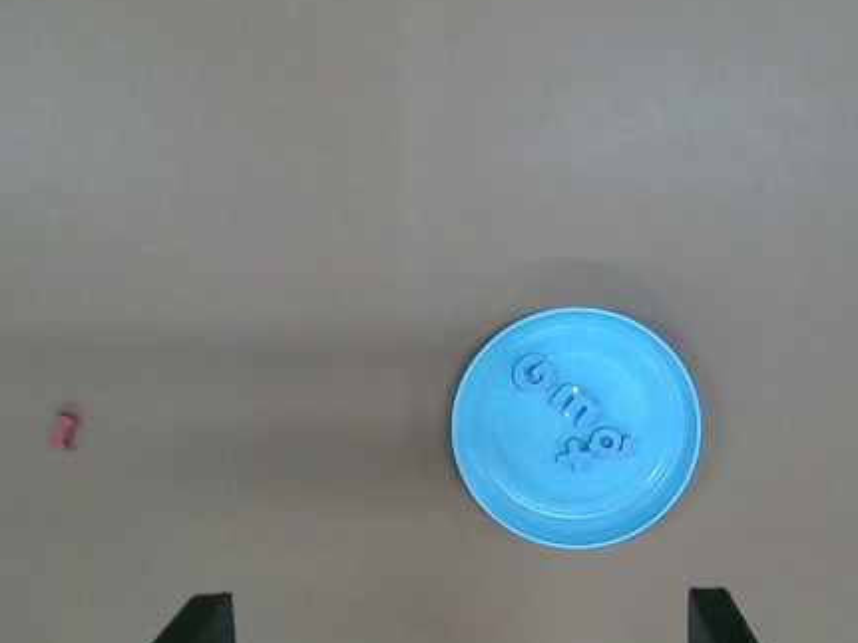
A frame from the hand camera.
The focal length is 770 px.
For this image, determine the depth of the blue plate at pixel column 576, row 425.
about 0.630 meters

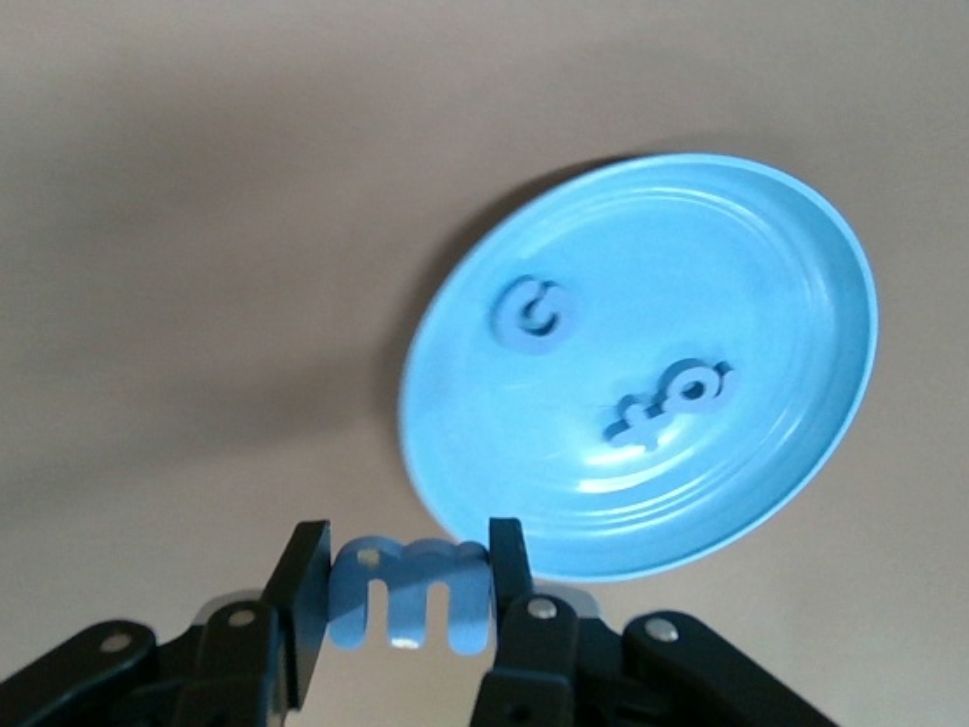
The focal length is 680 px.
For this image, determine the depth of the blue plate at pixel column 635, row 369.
about 0.287 meters

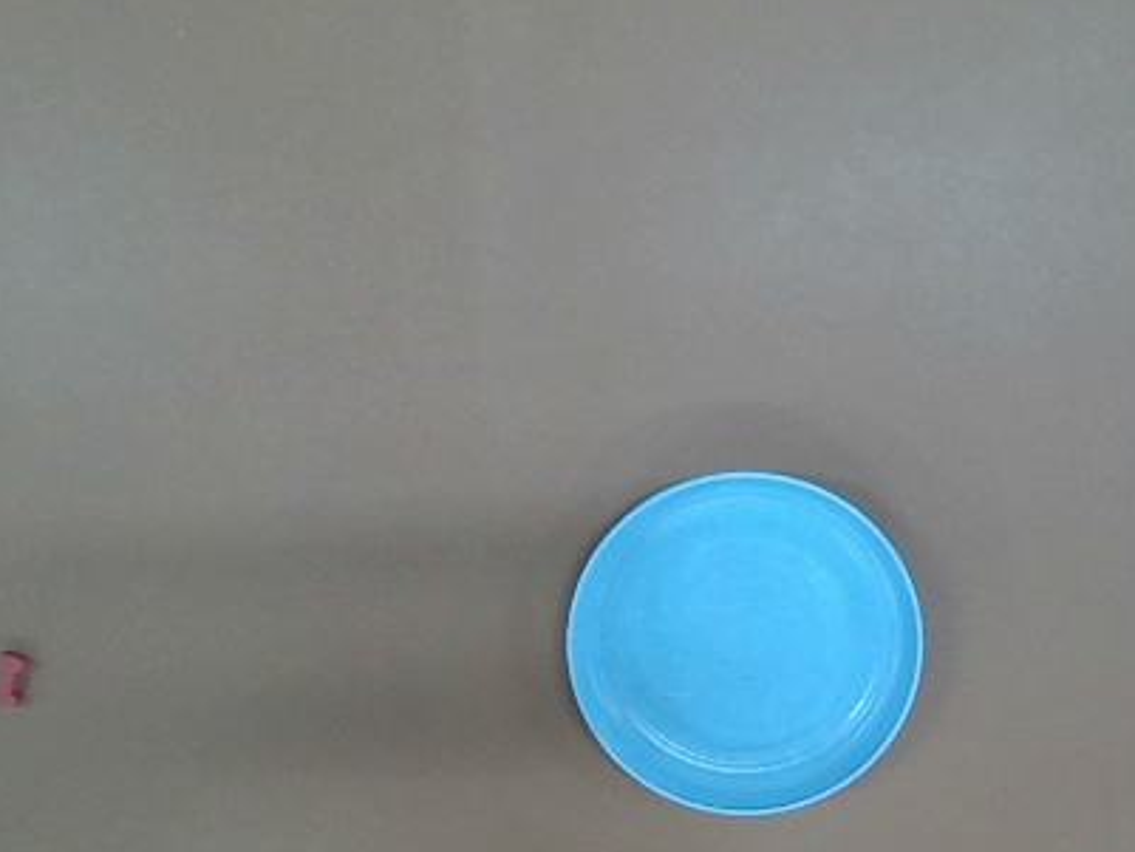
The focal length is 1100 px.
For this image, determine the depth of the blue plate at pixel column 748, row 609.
about 0.623 meters

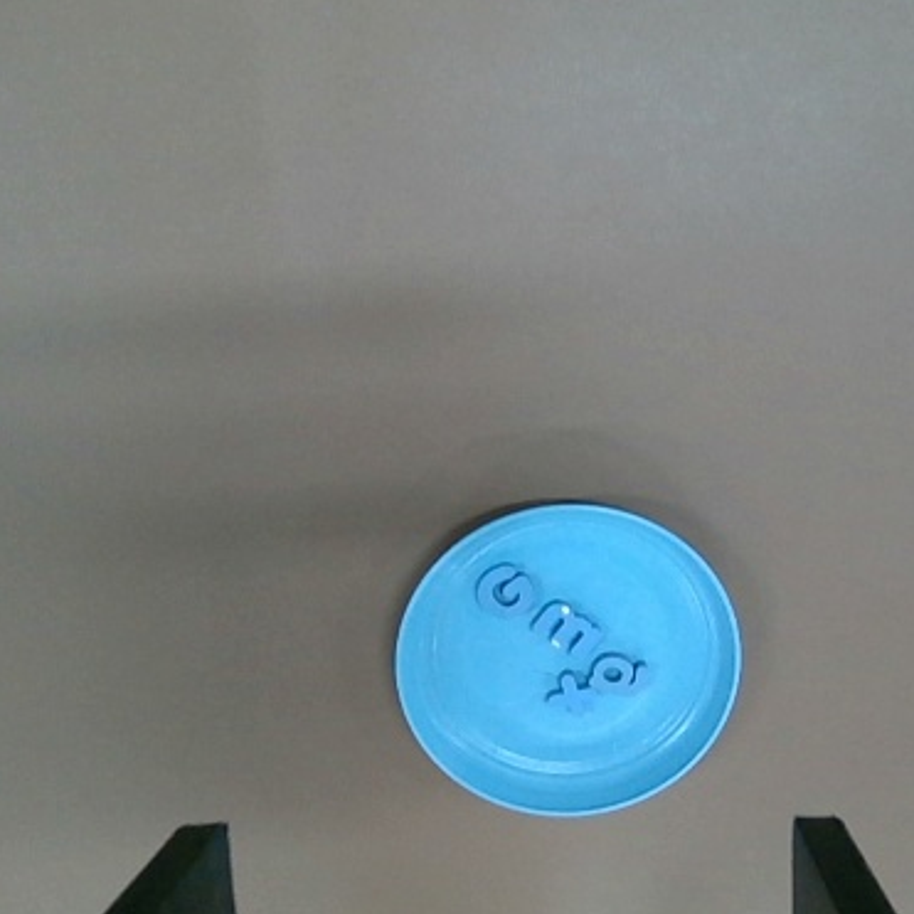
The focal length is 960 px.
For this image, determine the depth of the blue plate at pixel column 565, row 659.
about 0.564 meters

